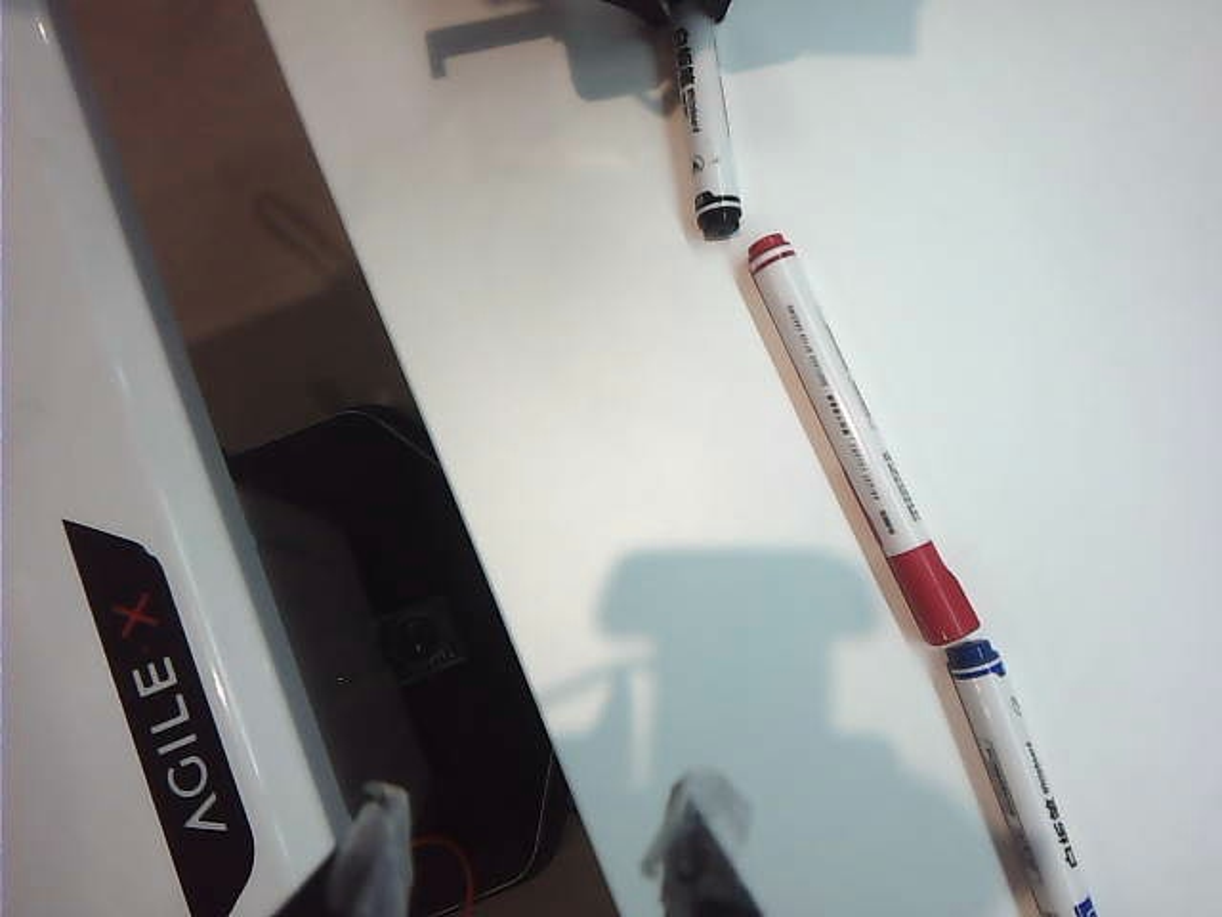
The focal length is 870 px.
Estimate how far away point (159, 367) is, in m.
0.316
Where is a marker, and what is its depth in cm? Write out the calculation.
Position in the image: (978, 669)
Edges: (994, 792), (1044, 773)
Size in pixels = √((1044 - 994)² + (792 - 773)²) = 53 px
Physical size ≈ 1.6 cm
Distance = focal length × physical size / size in pixels = 870 × 1.6 / 53 = 26.3 cm
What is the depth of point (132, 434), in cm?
30.5
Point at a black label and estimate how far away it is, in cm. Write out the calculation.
Position in the image: (172, 725)
Edges: (128, 724), (204, 698)
Size in pixels = √((204 - 128)² + (724 - 698)²) = 80 px
Physical size ≈ 2.6 cm
Distance = focal length × physical size / size in pixels = 870 × 2.6 / 80 = 28.3 cm
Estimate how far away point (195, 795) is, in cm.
28.4
